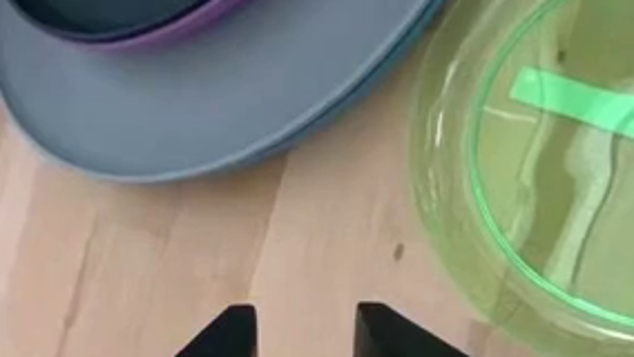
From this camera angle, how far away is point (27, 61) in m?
0.35

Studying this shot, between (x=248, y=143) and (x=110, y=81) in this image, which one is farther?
(x=110, y=81)

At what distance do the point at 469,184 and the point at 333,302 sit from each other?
6.4 cm

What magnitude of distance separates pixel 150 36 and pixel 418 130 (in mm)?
113

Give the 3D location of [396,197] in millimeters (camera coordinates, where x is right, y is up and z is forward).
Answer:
(27, -7, 264)

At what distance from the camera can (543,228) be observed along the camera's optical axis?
238 mm

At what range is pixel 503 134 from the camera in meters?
0.25

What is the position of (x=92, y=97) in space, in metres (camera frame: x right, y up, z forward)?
(-0.105, 0.038, 0.331)

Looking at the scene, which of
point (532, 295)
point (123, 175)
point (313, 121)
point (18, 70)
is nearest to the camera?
point (532, 295)

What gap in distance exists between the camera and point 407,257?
0.841 ft

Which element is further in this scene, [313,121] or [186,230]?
[186,230]

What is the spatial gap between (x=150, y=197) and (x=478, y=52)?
15.0 centimetres

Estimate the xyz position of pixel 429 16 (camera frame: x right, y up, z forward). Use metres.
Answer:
(0.038, 0.056, 0.262)

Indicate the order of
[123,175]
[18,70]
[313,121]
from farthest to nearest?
[18,70] > [123,175] > [313,121]

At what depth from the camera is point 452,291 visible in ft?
0.81

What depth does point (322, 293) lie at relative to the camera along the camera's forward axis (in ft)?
0.88

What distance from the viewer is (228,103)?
29.4 centimetres

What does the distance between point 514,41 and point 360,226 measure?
0.08m

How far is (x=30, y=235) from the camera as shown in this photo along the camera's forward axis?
0.35 metres

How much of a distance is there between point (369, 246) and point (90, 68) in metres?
0.17

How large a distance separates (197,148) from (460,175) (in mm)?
104

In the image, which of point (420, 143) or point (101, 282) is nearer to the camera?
point (420, 143)

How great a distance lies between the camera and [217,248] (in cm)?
29.4
